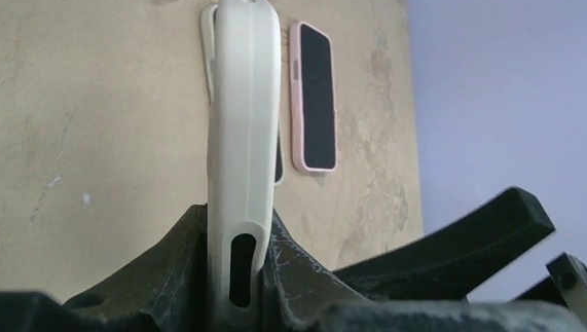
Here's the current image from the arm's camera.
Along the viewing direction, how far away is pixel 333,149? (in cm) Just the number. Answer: 48
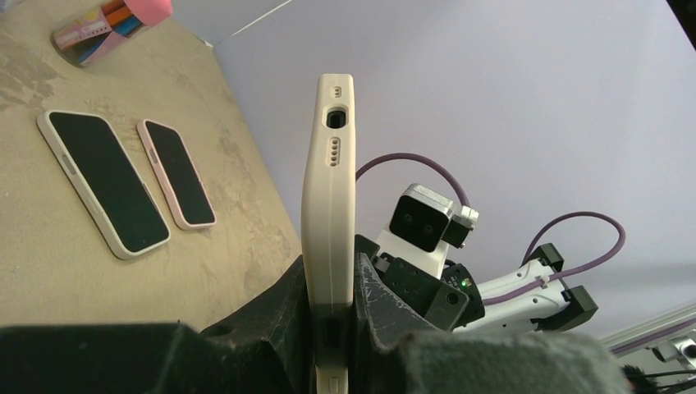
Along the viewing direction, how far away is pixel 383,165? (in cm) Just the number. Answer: 82
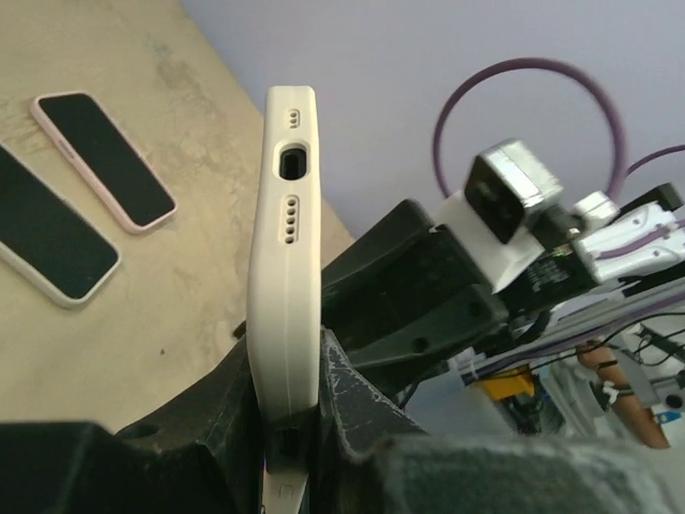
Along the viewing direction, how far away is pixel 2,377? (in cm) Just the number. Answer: 28
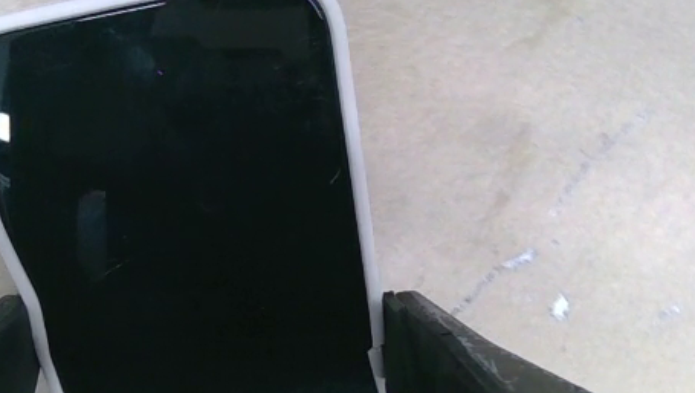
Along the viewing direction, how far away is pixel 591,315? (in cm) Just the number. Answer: 20
